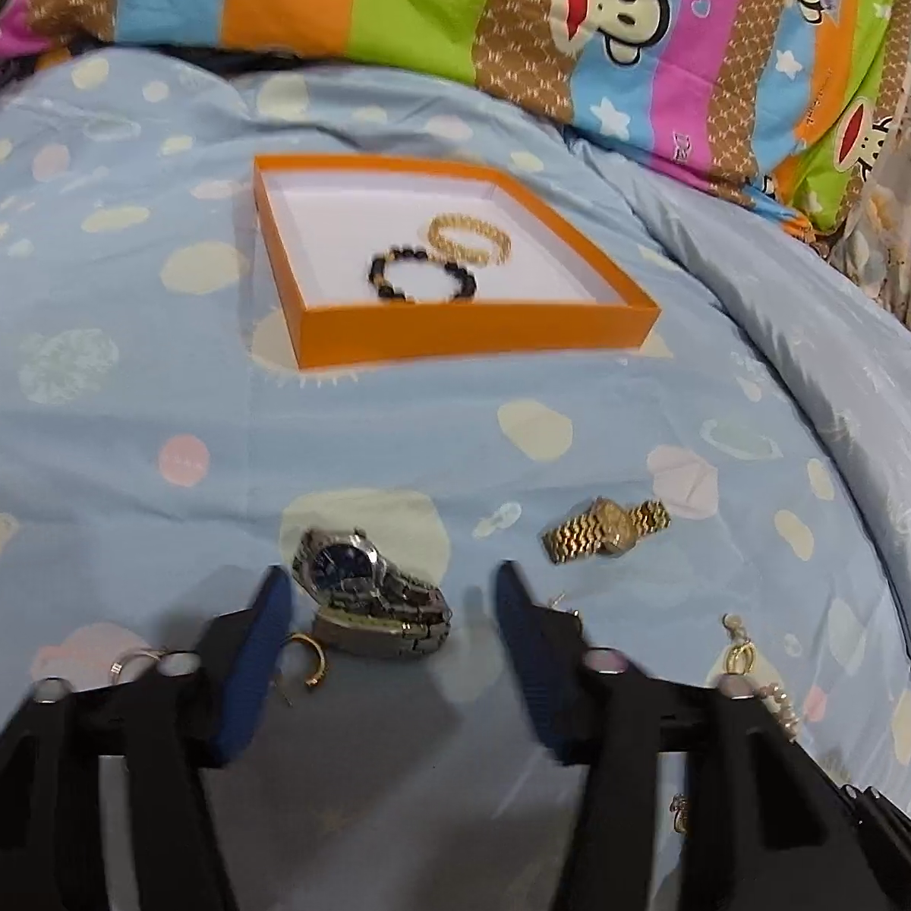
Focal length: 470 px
* **the silver watch near (374, 609) width across:** 4.0cm
* **deeper object, the blue quilt near (70, 459) vs the silver watch near (374, 609):** the blue quilt
